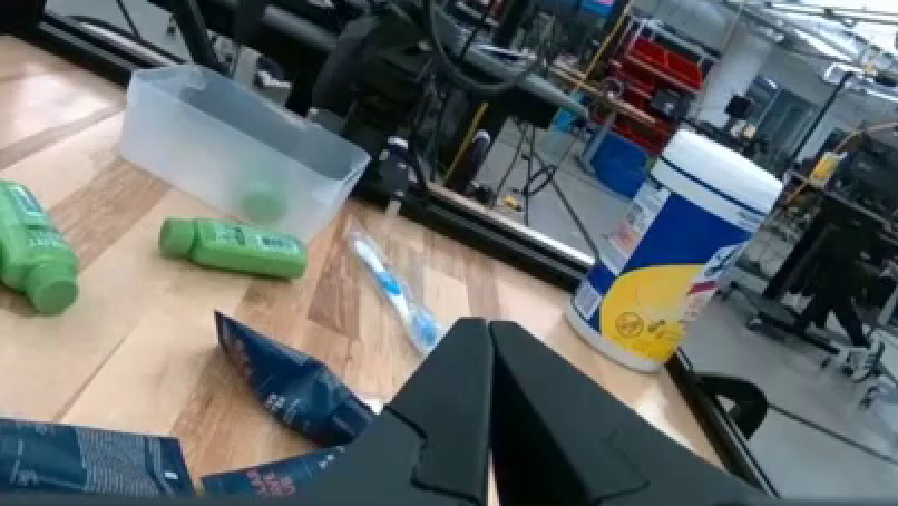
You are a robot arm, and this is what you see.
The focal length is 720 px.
[request] need width of the white bin at (x=212, y=137)
[reply] 18.3 centimeters
[request] Estimate the camera's range to the white bin at (x=212, y=137).
[reply] 54.2 centimeters
